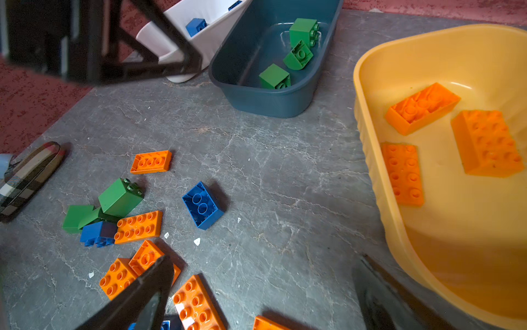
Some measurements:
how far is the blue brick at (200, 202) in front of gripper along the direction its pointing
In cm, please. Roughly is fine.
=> 13 cm.
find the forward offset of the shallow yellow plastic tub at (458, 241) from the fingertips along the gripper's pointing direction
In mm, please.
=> 58 mm.
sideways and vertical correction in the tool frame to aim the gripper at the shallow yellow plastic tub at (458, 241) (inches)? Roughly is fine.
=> Right by 7 in and down by 2 in.
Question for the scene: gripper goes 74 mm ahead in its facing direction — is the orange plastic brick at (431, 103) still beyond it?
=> Yes.
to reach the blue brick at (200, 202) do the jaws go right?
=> No.
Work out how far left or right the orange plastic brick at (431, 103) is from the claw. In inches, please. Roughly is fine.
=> Right by 8 in.
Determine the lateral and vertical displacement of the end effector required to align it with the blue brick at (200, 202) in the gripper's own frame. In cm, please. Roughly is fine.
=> Left by 7 cm and down by 6 cm.
